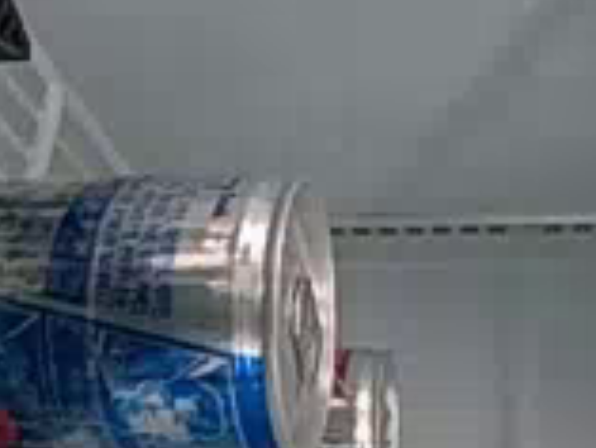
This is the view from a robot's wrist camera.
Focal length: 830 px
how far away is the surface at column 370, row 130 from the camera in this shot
14.0 inches

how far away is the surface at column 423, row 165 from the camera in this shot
14.9 inches

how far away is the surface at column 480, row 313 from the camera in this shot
17.2 inches

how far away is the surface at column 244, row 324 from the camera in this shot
5.0 inches

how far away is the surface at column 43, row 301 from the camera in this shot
5.2 inches

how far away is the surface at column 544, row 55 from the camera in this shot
11.9 inches

